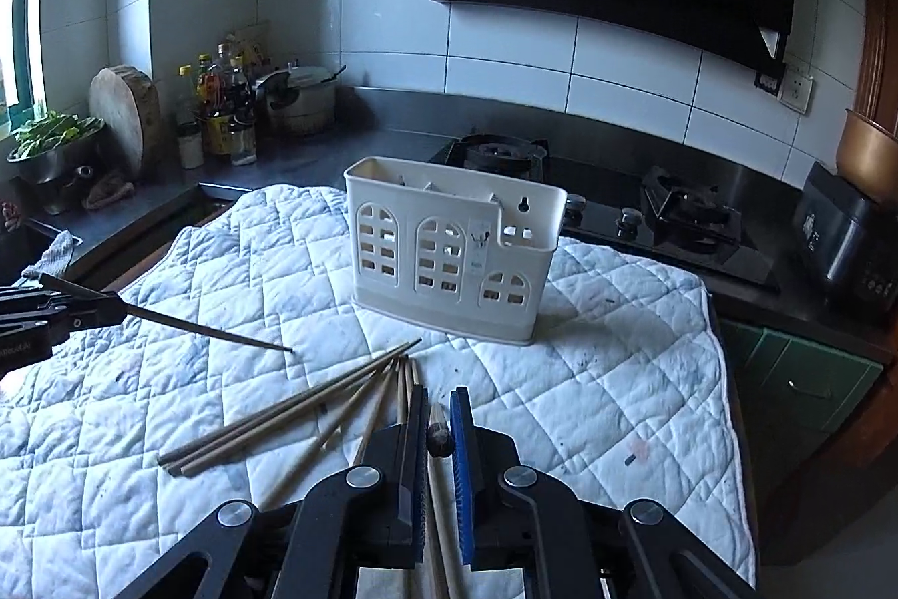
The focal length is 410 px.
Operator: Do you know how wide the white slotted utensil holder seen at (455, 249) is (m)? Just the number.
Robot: 0.185
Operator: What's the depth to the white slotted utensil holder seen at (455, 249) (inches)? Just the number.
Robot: 13.9
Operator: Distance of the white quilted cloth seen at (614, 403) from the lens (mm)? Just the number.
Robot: 336
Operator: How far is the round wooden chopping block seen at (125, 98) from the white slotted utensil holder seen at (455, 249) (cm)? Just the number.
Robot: 84.3
